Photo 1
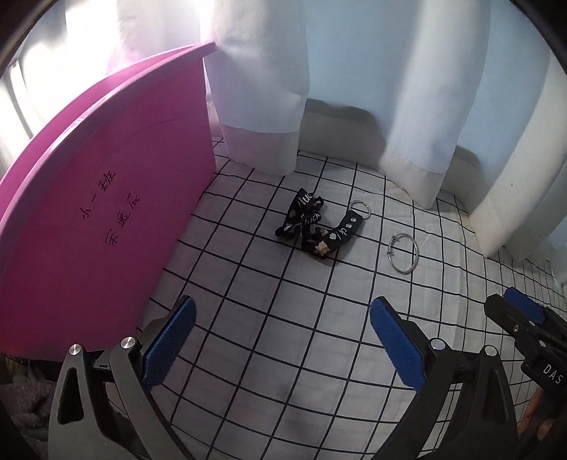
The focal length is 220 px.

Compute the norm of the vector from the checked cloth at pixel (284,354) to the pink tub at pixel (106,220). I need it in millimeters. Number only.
185
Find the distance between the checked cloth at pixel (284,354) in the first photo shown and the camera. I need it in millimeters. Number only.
179
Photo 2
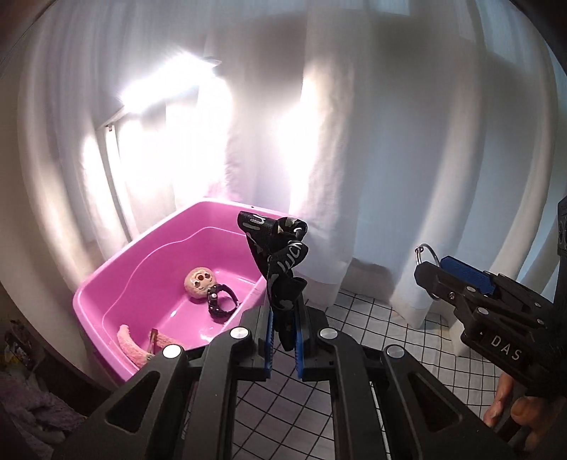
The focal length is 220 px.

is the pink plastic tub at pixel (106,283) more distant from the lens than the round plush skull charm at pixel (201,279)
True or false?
False.
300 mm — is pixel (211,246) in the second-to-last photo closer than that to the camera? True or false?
True.
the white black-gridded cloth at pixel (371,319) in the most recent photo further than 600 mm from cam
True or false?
False.
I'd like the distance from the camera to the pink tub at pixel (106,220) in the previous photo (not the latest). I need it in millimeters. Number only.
117
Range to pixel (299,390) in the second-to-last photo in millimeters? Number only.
161
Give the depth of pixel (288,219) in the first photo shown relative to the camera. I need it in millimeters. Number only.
250
